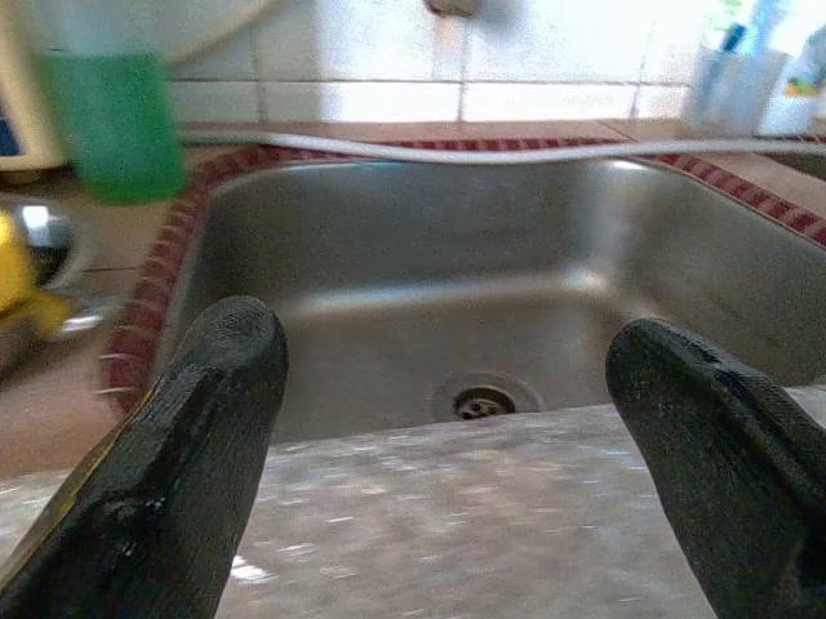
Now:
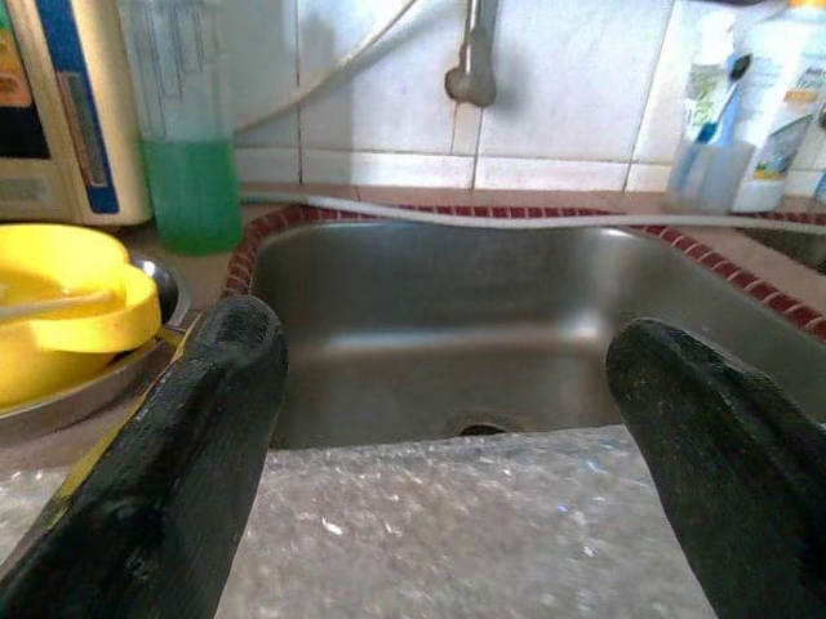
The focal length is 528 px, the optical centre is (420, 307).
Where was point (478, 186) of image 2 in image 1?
[466, 116]
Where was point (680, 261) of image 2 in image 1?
[702, 193]
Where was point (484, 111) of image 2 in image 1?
[472, 29]
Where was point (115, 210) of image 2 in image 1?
[15, 151]
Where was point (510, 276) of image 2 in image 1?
[506, 220]
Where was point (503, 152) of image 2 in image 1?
[495, 77]
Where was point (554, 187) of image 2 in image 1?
[553, 117]
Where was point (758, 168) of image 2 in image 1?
[790, 81]
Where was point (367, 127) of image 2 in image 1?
[336, 51]
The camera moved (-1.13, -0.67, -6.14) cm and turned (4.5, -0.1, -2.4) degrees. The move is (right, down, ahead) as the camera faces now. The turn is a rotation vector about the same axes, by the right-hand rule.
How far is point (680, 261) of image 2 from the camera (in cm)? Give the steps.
Match in image 1: (702, 193)
Lens distortion: small
Corrected for the turn = (702, 193) rotated by (-4.5, 0.1, 2.4) degrees = (703, 247)
Parallax in x = 703 − 680 = 23 px
Pixels from centre = 703 − 420 = 283 px
Depth = (focal length × move right − pixels from centre × move ahead) ÷ parallax = (528 × (-1.13) − 283 × (-6.14)) ÷ 23 = (-596.64 − (-1737.62)) ÷ 23 = 1140.98 ÷ 23 = 49.6 cm
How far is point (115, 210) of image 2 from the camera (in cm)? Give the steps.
Match in image 1: (15, 151)
Lens distortion: small
Corrected for the turn = (15, 151) rotated by (-4.5, 0.1, 2.4) degrees = (31, 179)
Parallax in x = 31 − 115 = -84 px
Pixels from centre = 31 − 420 = -389 px
Depth = (focal length × move right − pixels from centre × move ahead) ÷ parallax = (528 × (-1.13) − (-389) × (-6.14)) ÷ (-84) = (-596.64 − 2388.46) ÷ (-84) = -2985.1 ÷ (-84) = 35.5 cm
